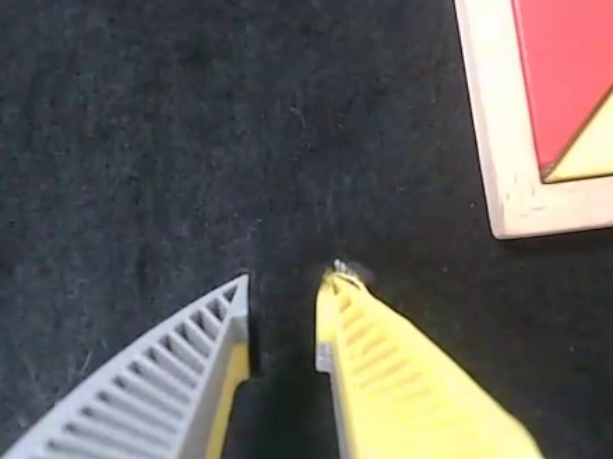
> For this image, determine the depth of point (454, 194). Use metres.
It's about 0.14 m away.
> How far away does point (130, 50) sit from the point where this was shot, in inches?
6 in or so.
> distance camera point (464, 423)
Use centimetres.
Roughly 8 cm.
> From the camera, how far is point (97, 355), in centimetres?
Roughly 14 cm.
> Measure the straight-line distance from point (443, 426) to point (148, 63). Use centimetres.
Roughly 10 cm in a straight line.
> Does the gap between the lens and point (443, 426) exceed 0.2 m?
Nope
